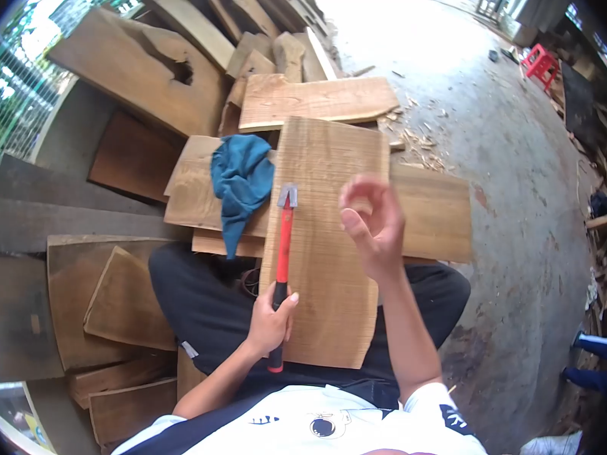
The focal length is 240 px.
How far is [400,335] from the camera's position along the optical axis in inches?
11.91

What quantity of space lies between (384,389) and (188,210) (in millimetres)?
578

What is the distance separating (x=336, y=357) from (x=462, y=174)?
110.1cm

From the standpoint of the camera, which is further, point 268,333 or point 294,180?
point 294,180

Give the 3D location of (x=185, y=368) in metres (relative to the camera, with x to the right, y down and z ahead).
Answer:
(-0.441, 0.527, 0.679)

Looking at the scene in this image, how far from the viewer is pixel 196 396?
29.3 centimetres

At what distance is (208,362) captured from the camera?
416 mm

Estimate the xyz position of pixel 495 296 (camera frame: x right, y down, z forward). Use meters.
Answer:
(0.965, 0.337, 0.840)

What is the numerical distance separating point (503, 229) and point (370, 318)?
107.0 centimetres

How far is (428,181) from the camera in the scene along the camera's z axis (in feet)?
1.564

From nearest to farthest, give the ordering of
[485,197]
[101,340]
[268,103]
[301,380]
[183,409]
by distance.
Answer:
[183,409] < [301,380] < [101,340] < [268,103] < [485,197]

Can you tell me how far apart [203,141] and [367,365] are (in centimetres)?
64.8

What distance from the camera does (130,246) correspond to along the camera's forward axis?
0.532 meters

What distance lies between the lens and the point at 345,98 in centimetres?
70.5

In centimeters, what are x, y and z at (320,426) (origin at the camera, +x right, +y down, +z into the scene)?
(2.3, 24.4, 21.0)

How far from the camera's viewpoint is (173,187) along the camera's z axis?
0.514 metres

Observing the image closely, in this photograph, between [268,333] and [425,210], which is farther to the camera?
[425,210]

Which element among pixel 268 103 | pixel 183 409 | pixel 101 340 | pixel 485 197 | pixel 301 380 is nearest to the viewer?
pixel 183 409

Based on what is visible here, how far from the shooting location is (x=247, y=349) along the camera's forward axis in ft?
1.065

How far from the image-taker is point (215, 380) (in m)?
0.306

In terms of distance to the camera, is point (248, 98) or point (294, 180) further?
point (248, 98)

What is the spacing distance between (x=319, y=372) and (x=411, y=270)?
370 millimetres

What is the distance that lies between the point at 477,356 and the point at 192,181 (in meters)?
1.373
